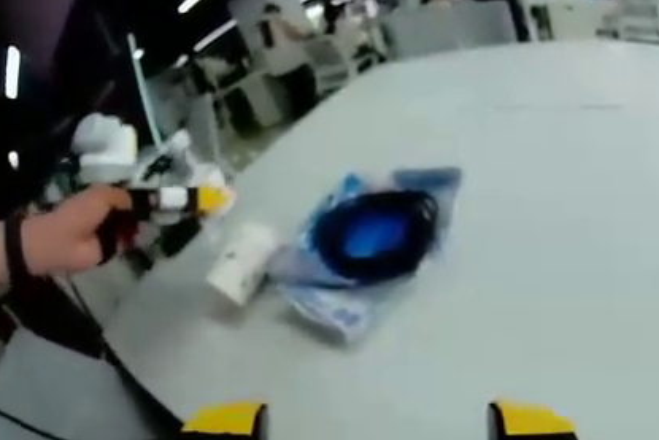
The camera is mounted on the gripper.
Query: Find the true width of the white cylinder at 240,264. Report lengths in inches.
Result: Maybe 1.8 inches.
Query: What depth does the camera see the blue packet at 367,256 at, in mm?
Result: Roughly 297 millimetres.
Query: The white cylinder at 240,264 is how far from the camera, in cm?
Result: 31.3 centimetres or so.
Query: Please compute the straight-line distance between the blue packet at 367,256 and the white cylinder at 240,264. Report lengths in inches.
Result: Best guess: 4.9 inches.
